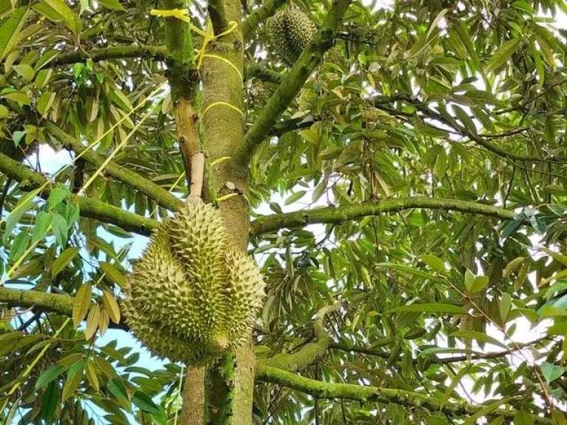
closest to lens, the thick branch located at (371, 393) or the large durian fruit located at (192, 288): large durian fruit
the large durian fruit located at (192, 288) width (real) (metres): 0.2
